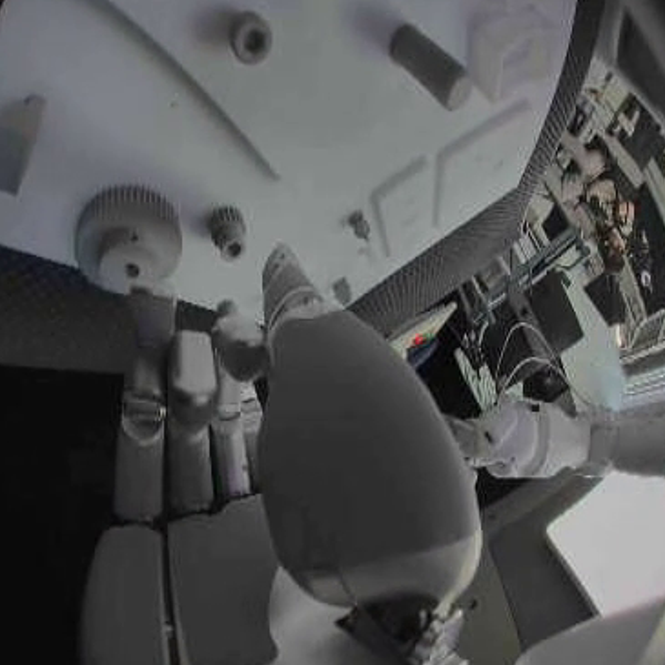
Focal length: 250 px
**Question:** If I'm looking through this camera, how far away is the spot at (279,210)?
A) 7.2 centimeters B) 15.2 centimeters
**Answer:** B

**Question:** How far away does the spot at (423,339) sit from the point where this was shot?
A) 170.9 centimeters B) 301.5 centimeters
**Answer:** A

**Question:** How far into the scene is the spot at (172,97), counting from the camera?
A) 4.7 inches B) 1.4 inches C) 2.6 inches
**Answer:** C

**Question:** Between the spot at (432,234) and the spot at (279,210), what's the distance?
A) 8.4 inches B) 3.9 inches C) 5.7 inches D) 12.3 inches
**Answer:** A

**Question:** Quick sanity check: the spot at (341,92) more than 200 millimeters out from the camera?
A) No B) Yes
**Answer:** A

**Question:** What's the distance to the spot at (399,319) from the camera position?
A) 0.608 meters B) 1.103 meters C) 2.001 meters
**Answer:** A

